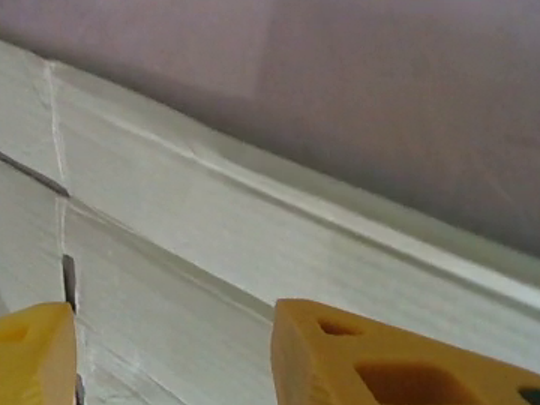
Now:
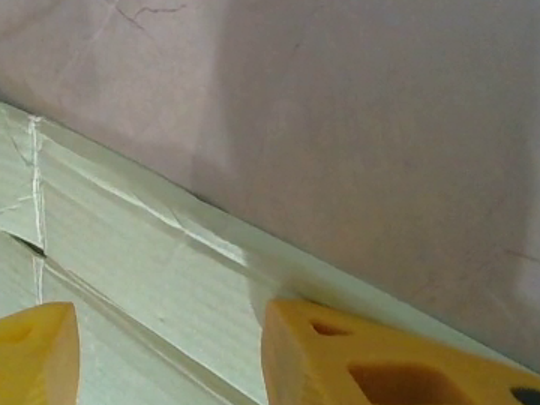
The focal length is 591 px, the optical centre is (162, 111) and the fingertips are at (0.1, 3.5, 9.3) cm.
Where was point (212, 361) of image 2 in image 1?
[234, 277]
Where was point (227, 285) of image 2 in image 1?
[244, 208]
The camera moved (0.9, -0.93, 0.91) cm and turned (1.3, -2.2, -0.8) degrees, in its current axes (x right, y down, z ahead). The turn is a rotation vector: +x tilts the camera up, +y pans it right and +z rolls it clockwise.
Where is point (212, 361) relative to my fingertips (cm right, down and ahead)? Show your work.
In image 1: (234, 277)
Lens distortion: small
With the camera's turn undone = (234, 277) rotated by (-1.3, 2.2, 0.8) degrees = (255, 294)
Shift in y = 294 − 361 = -67 px
Pixels from centre = 294 − 111 = 183 px
Depth = (focal length × move down − pixels from centre × move ahead) ÷ shift = (591 × (-0.93) − 183 × 0.91) ÷ (-67) = (-549.63 − 166.53) ÷ (-67) = -716.16 ÷ (-67) = 10.7 cm
Right of the camera = (x − centre x) × depth ÷ focal length = (212 − 162) × 10.7 ÷ 591 = 0.9 cm
Down from the camera = (y − centre y) × depth ÷ focal length = (361 − 111) × 10.7 ÷ 591 = 4.5 cm
Offset = (right, down, depth) − fingertips = (0.9, 4.5, 10.7) − (0.1, 3.5, 9.3) = (0.8, 1.0, 1.4) cm
Would closing now pinch that exact spot? maybe
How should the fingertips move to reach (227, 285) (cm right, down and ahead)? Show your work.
In image 1: (244, 208)
Lens distortion: small
With the camera's turn undone = (244, 208) rotated by (-1.3, 2.2, 0.8) degrees = (266, 224)
Shift in y = 224 − 285 = -61 px
Pixels from centre = 224 − 111 = 113 px
Depth = (focal length × move down − pixels from centre × move ahead) ÷ shift = (591 × (-0.93) − 113 × 0.91) ÷ (-61) = (-549.63 − 102.83) ÷ (-61) = -652.46 ÷ (-61) = 10.7 cm
Right of the camera = (x − centre x) × depth ÷ focal length = (227 − 162) × 10.7 ÷ 591 = 1.2 cm
Down from the camera = (y − centre y) × depth ÷ focal length = (285 − 111) × 10.7 ÷ 591 = 3.2 cm
Offset = (right, down, depth) − fingertips = (1.2, 3.2, 10.7) − (0.1, 3.5, 9.3) = (1.1, -0.3, 1.4) cm
Would closing now pinch that exact spot? maybe
